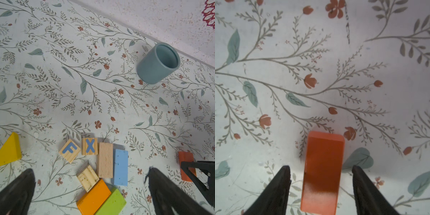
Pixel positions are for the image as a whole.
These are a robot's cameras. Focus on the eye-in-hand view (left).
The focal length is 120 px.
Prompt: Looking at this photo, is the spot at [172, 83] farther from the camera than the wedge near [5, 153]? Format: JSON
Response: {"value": true}

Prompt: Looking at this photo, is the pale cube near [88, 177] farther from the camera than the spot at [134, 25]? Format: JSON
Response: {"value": false}

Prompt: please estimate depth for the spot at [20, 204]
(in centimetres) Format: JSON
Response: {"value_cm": 7.3}

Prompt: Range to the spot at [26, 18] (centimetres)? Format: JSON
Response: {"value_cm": 27.7}

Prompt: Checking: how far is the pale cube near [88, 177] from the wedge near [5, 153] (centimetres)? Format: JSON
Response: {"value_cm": 13.9}

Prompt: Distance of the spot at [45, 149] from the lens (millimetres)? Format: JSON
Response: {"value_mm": 212}

